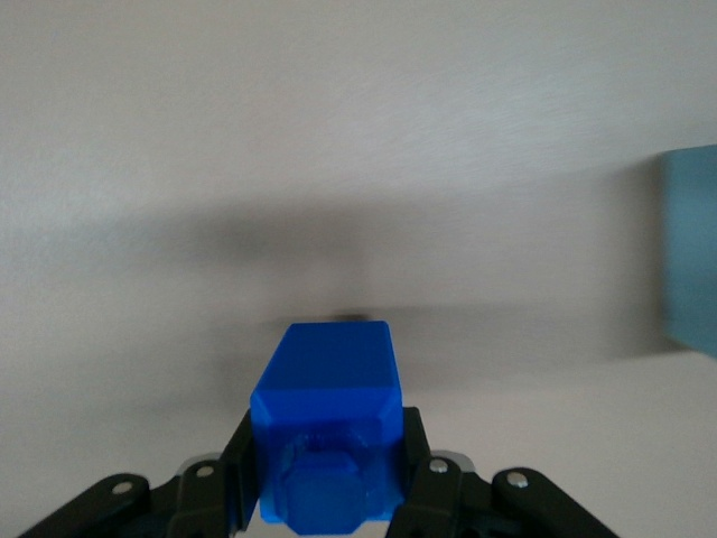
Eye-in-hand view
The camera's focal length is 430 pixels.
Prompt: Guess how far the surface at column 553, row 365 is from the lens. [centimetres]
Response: 22.0 centimetres

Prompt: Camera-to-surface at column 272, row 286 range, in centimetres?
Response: 21.6 centimetres

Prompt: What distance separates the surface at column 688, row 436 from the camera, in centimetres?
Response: 22.5 centimetres

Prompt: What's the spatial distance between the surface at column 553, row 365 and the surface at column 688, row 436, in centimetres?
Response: 8.3 centimetres

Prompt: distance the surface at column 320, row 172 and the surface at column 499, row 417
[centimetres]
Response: 15.6 centimetres

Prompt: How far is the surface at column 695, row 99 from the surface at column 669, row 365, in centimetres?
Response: 12.9 centimetres

